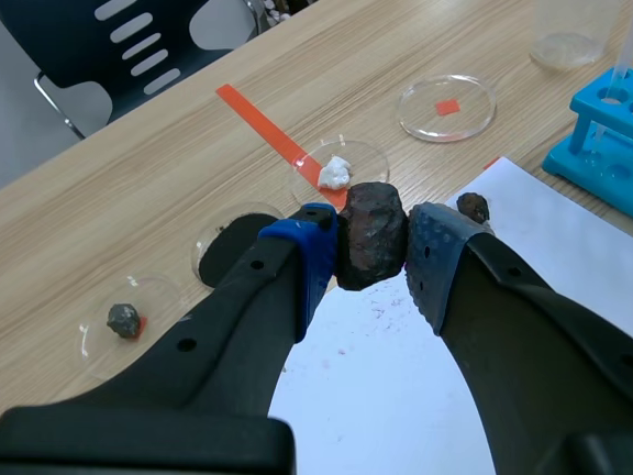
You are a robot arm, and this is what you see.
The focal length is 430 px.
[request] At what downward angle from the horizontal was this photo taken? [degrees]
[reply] 53°.
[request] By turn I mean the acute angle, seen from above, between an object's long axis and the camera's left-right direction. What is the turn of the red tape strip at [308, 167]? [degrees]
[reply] 56°.
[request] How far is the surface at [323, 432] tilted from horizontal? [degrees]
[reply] 1°.
